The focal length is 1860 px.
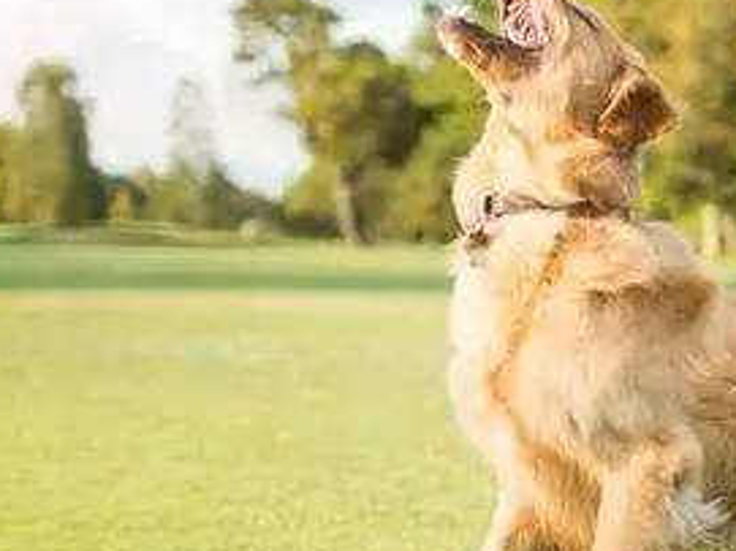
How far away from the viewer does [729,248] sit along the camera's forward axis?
192 feet

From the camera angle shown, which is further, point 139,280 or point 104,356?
point 139,280

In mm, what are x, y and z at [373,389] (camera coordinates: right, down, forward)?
(46, 875, 14411)

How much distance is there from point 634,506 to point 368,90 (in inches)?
2800

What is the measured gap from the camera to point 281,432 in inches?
459

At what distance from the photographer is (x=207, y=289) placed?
30606 millimetres

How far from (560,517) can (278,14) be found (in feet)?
242

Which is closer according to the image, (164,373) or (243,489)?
(243,489)

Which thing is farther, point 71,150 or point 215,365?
point 71,150

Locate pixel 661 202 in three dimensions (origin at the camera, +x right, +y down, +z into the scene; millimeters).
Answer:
(8822, -2196, 55553)

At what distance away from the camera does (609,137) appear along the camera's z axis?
5.10 metres

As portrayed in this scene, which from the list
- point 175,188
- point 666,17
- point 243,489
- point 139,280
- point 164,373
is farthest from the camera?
point 175,188

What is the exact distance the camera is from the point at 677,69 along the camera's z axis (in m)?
52.3

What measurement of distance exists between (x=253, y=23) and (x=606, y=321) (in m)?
74.2

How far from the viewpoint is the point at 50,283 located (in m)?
31.1

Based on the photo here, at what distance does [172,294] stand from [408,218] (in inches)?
1755

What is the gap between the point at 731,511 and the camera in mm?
4971

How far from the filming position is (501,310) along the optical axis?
4943 mm

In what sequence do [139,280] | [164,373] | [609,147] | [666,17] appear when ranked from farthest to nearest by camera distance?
1. [666,17]
2. [139,280]
3. [164,373]
4. [609,147]

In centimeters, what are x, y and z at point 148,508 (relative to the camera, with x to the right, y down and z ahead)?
(-100, 107, 873)

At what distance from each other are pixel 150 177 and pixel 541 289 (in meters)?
61.1

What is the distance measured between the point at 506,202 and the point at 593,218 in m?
0.25

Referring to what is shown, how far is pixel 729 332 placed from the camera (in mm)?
4969
